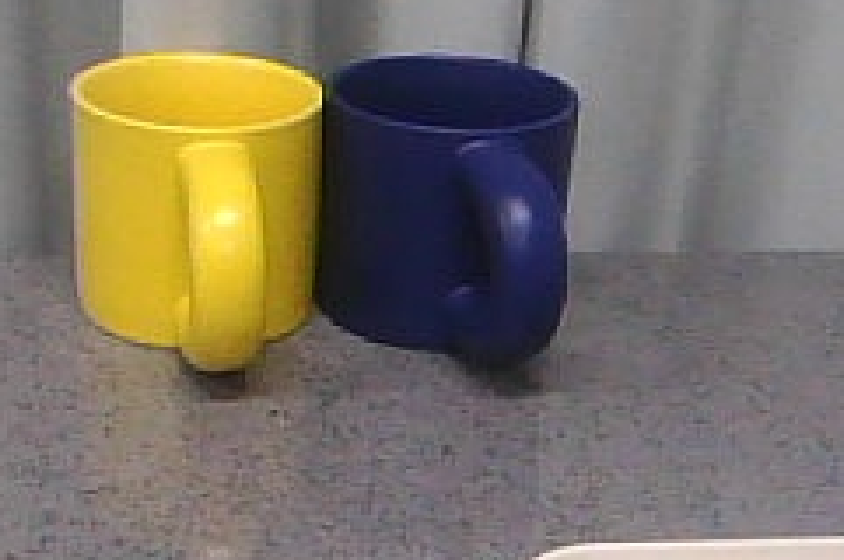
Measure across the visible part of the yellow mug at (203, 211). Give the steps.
Real span ≈ 8.4 cm
Endpoints: (75, 211), (316, 211)
Apparent span = 316 - 75 = 241 px
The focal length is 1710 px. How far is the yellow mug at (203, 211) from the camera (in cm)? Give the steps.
Depth = focal length × real span / apparent span = 1710 × 8.4 / 241 = 59.6 cm
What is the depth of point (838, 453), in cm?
54.7
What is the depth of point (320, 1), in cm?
65.0
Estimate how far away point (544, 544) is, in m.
0.49
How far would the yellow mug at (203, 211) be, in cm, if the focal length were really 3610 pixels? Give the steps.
Depth = focal length × real span / apparent span = 3610 × 8.4 / 241 = 125.8 cm
